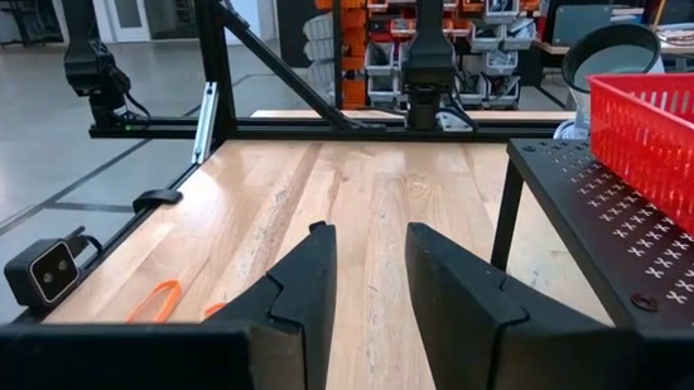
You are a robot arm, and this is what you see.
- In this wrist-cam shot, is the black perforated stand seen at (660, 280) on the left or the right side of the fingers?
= right
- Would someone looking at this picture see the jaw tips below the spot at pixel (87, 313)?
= no
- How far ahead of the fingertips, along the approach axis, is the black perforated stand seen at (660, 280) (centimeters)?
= 5.6
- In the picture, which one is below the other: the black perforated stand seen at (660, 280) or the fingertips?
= the black perforated stand seen at (660, 280)
